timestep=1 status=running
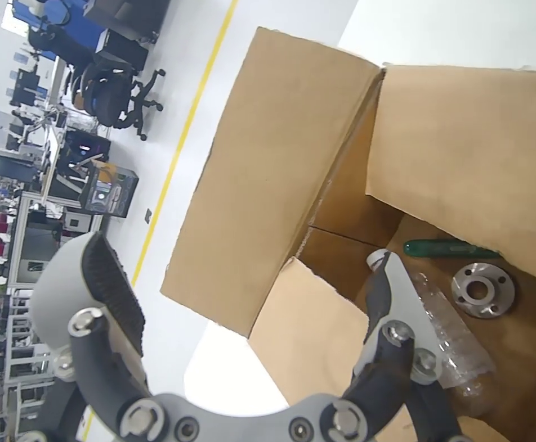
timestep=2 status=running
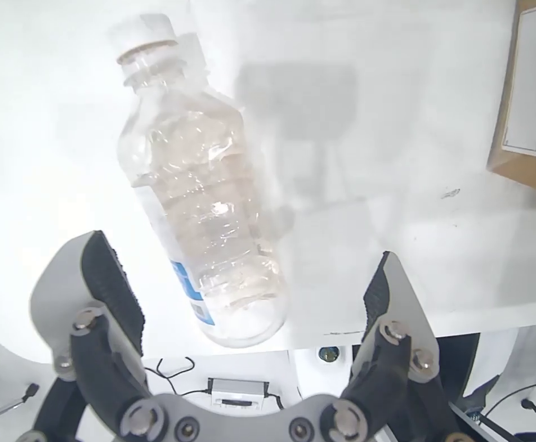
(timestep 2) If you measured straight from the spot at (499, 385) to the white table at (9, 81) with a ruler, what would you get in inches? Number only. 77.6
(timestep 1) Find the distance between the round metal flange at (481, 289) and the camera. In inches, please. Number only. 11.6
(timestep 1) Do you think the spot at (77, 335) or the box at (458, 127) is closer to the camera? spot at (77, 335)
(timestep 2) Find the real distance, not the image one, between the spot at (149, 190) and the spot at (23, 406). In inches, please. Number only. 77.3
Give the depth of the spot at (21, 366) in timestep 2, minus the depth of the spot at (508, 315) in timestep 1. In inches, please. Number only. 32.1
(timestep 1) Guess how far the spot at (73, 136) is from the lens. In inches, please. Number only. 131.4
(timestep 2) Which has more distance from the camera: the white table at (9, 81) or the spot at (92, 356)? white table at (9, 81)
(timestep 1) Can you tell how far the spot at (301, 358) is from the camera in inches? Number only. 9.9
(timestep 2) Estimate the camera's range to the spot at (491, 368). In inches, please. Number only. 27.7
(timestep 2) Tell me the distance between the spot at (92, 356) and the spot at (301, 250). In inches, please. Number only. 6.4
